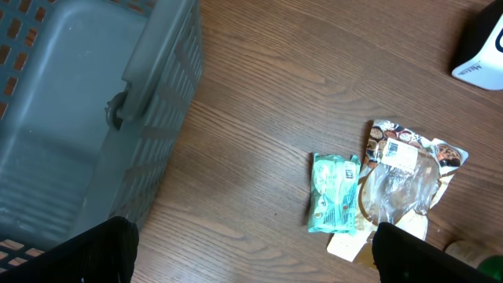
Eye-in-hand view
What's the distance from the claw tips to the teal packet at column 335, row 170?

13 inches

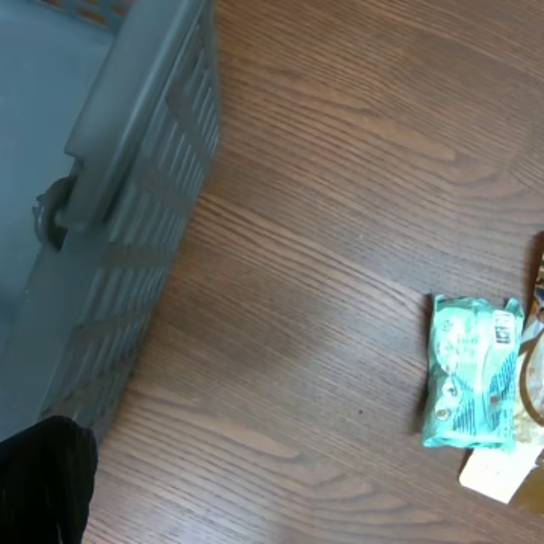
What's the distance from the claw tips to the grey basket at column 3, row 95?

16 inches

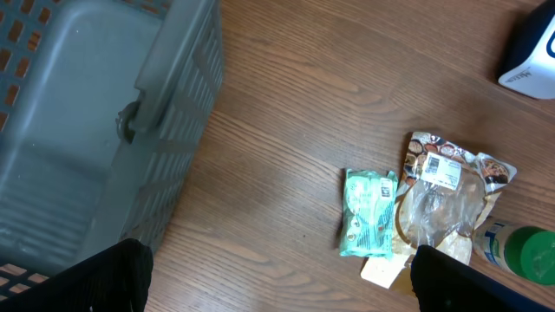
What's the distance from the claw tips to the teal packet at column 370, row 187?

13 inches

